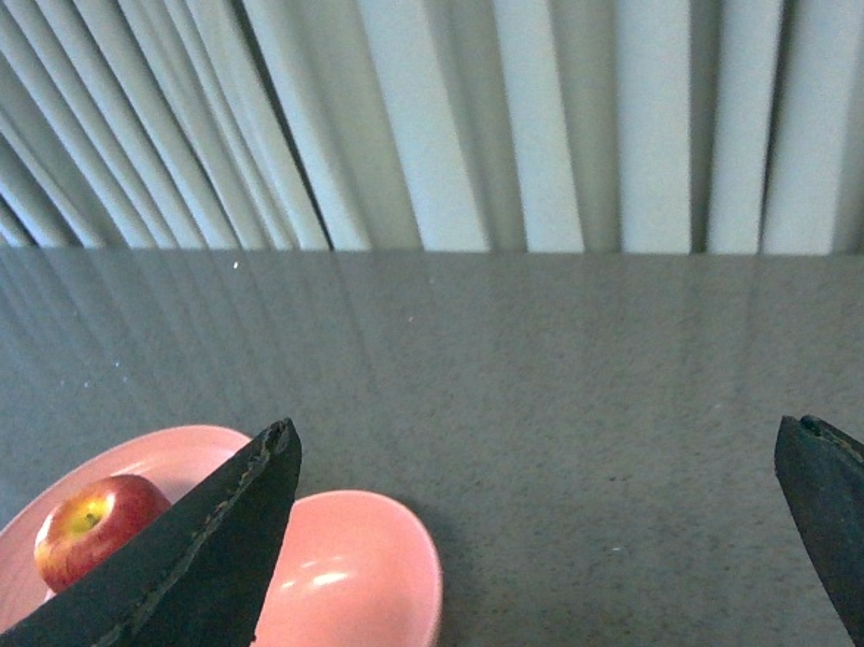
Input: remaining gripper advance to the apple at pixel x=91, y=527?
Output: Around 6.2 in.
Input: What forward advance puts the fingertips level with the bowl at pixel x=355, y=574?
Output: Around 5.6 in.
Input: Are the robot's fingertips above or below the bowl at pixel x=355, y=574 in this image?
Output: Above.
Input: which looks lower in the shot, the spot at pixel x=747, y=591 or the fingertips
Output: The spot at pixel x=747, y=591.
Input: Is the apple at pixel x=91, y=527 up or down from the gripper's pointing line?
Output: Down.
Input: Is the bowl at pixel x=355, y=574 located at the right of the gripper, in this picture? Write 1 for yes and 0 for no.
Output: 0
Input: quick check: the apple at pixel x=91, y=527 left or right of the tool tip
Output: Left.
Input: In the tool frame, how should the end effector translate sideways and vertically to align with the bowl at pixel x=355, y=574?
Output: 3.1 in to the left / 9.7 in down.
